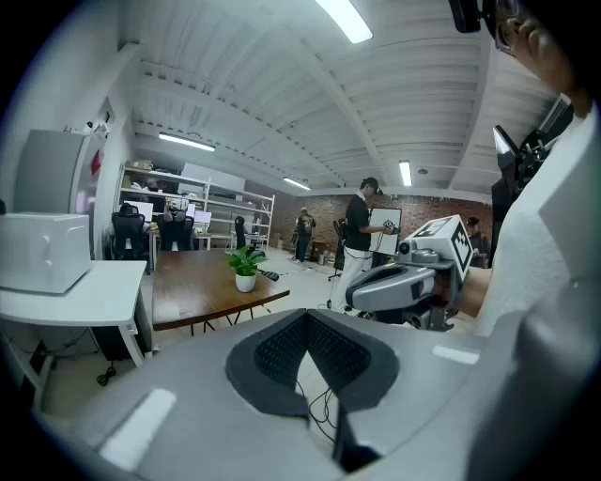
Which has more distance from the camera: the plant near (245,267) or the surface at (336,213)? The surface at (336,213).
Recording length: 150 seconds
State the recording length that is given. 150 seconds
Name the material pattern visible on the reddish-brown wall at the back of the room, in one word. Brick
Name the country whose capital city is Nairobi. Kenya
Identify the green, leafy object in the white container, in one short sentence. It is a potted plant.
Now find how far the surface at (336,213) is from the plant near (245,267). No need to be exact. 4.5 m.
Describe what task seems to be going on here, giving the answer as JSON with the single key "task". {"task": "operating or testing hand-held grippers in a workshop"}
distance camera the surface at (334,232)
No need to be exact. 4.8 m.
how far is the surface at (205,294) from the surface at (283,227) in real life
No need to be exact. 5.7 m.
